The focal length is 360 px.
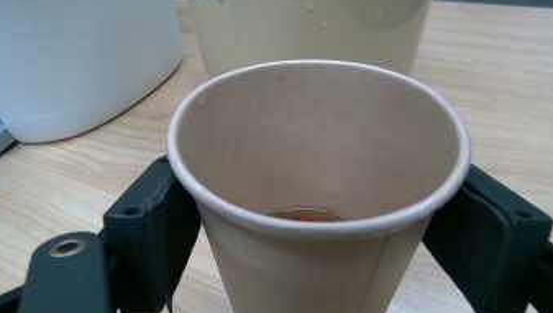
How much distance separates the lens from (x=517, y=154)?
0.698 feet

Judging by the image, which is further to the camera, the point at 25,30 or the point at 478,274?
the point at 25,30

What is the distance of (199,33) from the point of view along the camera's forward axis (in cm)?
21.6

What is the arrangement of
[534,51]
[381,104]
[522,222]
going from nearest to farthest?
[522,222] < [381,104] < [534,51]

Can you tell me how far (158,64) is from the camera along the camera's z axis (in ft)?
0.961

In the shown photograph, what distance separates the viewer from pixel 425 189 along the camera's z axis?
0.287ft

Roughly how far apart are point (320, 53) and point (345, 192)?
0.077 m

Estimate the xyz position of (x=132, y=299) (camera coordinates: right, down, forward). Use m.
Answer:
(-0.029, 0.029, 0.071)

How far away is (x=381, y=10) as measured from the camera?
0.168m

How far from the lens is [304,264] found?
0.205 feet

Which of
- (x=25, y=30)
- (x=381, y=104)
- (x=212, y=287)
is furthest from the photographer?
(x=25, y=30)

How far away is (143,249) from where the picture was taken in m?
0.067

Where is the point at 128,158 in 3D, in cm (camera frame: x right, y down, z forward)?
(-9.5, 0.1, 22.9)

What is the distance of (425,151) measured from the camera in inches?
3.52

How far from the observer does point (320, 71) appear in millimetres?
104

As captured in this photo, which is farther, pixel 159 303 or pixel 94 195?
pixel 94 195

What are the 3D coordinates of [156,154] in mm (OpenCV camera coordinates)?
(-77, -1, 230)

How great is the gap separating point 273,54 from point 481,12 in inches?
13.96

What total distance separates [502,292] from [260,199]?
0.078 m

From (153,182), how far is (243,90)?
0.124 ft

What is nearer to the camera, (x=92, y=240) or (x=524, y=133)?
(x=92, y=240)

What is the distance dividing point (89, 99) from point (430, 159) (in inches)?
9.04

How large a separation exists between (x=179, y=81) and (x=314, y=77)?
229mm
